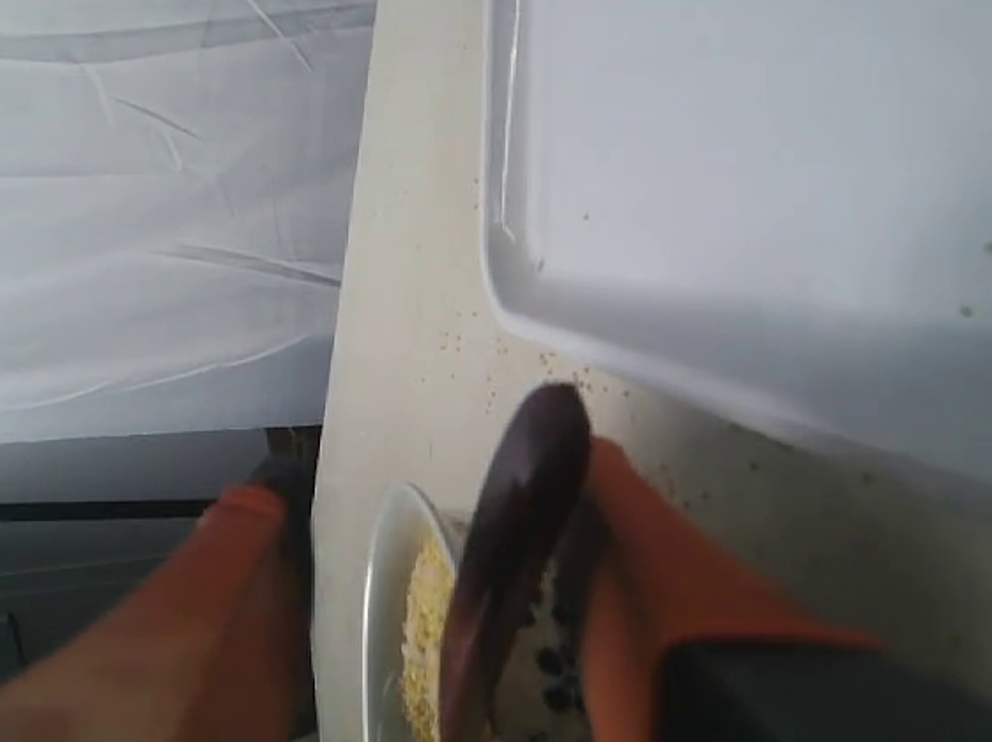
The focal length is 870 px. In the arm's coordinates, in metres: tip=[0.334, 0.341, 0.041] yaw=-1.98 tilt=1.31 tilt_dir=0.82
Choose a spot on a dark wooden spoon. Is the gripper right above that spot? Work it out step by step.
Dark wooden spoon: pixel (538, 472)
Spot straight below the gripper: (831, 499)
Error right in the picture ≈ 0.031 m, after correcting for the viewing angle (in raw pixels, the point is left of the landing spot)
Error up in the picture ≈ 0.014 m
Picture right, in the arm's axes = (cos(yaw), sin(yaw)) = (cos(-1.98), sin(-1.98)) = (-0.398, -0.917)
Picture up, in the arm's axes = (-sin(yaw), cos(yaw)) = (0.917, -0.398)
Move = error right × picture right + error up × picture up = 0.031 × (-0.398, -0.917) + 0.014 × (0.917, -0.398) = (0.001, -0.034) m
Target = tip + move = (0.334, 0.341) + (0.001, -0.034) = (0.335, 0.307) m
Length of the move = √(0.001² + (-0.034)²) = 0.034 m
Lined up (within 0.02 m)? 0.034 ≥ 0.02, so no
